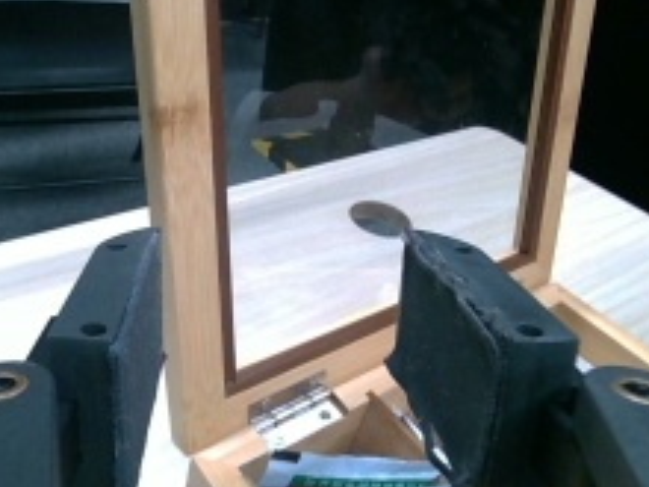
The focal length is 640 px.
Q1. Estimate depth: point [95, 376]. Roughly is fine.
A1. It's 3 in away.

Q2. what depth is point [81, 54] at
Roughly is fine.
A2. Roughly 45 in.

Q3. quick check: point [258, 447] or point [113, 22] closer to cam?
A3. Point [258, 447], by the look of it.

Q4. Need the closer of point [559, 293] and point [340, 1] to the camera.
A4. It looks like point [340, 1] is nearer.

Q5. From the camera, how far is point [252, 202]? Roughly is fine.
A5. 9 in.

